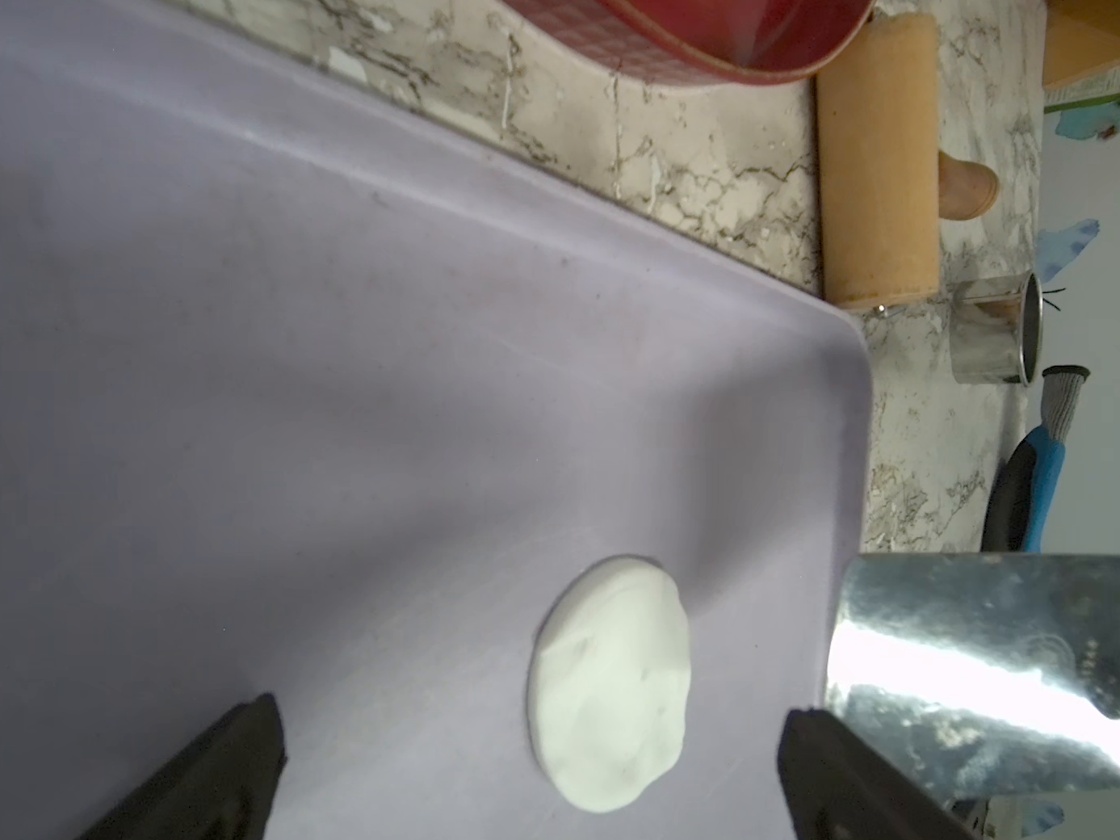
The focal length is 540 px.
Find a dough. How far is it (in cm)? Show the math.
Location: (613, 646)
Endpoints: (605, 812), (613, 558)
Span in pixels = √((613 − 605)² + (812 − 558)²) = 254 px
Physical span ≈ 6.9 cm
Distance from the camera = focal length × physical span ÷ span in pixels = 540 × 6.9 ÷ 254 = 14.7 cm
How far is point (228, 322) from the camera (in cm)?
9.1
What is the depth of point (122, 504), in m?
0.083
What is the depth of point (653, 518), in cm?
16.5
